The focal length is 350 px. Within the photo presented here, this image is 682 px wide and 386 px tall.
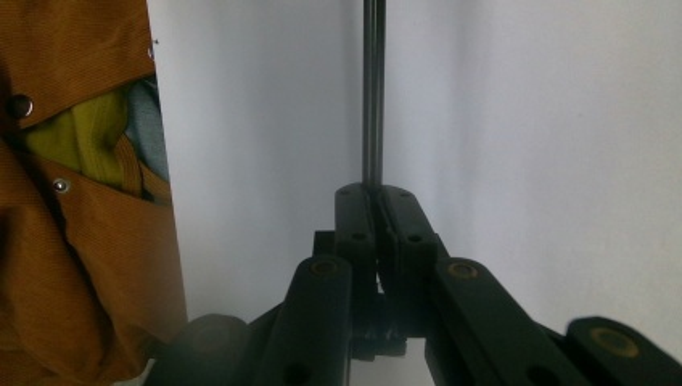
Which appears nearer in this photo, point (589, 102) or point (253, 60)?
point (589, 102)

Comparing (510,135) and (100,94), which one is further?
(100,94)

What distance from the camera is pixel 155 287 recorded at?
0.23 metres

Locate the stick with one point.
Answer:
[372, 89]

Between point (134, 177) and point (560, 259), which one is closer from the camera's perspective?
point (560, 259)

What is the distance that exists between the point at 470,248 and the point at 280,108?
103 mm

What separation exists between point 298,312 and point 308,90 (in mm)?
115

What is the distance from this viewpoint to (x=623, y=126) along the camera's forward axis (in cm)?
13.3

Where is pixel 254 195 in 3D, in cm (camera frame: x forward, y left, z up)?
(16.5, 4.0, -0.2)

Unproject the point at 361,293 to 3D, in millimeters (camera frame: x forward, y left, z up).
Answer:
(77, -5, -22)

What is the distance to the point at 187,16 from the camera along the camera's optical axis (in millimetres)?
158

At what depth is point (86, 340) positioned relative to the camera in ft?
0.84

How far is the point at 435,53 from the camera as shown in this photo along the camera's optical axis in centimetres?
14.1

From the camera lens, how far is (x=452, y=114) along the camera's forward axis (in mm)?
144

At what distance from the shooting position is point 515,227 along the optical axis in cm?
14.5

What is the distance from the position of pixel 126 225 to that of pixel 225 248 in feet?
0.30

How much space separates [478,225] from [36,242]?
0.25 m

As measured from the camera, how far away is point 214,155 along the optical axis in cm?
16.5
